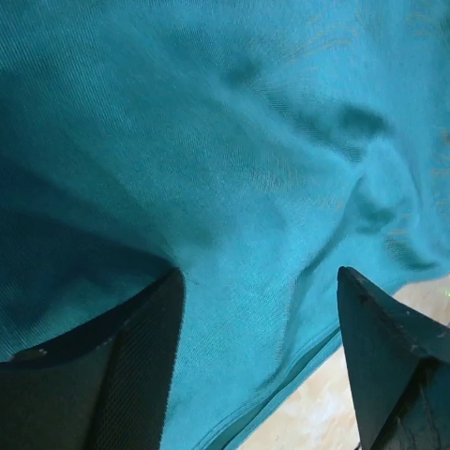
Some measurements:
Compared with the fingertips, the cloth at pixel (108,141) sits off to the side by four centimetres left.
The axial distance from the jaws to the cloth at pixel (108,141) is one centimetre.
